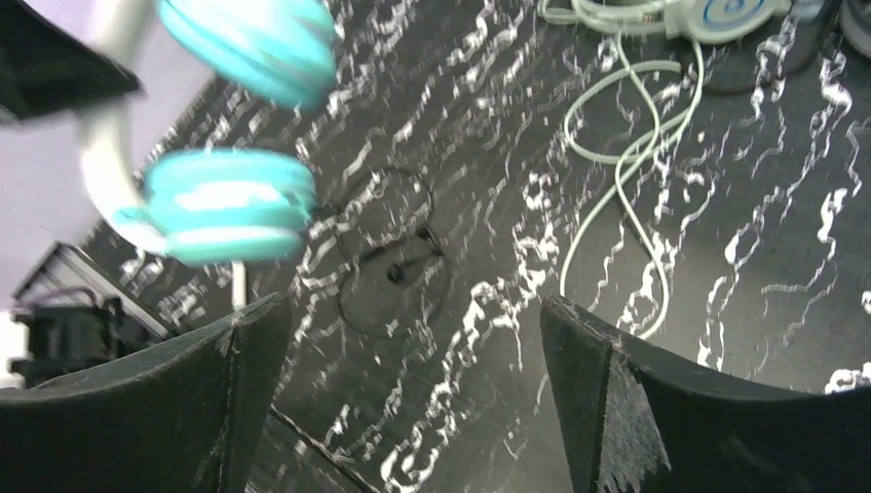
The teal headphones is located 124 mm from the end effector's fingertips.
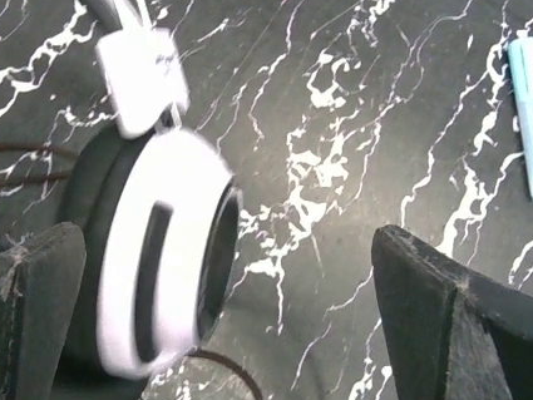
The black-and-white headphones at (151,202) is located 40 mm from the end effector's fingertips.
